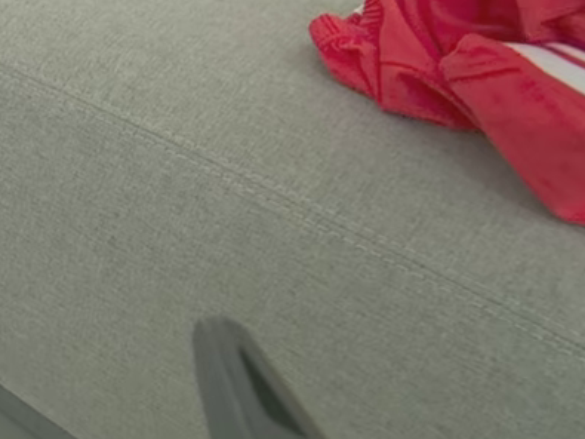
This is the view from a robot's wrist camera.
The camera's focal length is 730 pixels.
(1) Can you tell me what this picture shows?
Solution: A red garment with white stripes lies crumpled on a grey-beige fabric surface, with a blurry grey gripper finger reaching in from the bottom.
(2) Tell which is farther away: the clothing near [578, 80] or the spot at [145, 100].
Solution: the spot at [145, 100]
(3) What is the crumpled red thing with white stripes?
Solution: It looks like a piece of clothing.
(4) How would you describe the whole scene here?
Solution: The view is mostly filled by a grey-beige woven fabric surface with a stitched seam running diagonally across it. A crumpled red piece of clothing with white stripes lies in the upper right. A blurry grey gripper finger pokes in from the bottom edge.
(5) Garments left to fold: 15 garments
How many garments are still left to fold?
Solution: There are 15 garments left to fold.
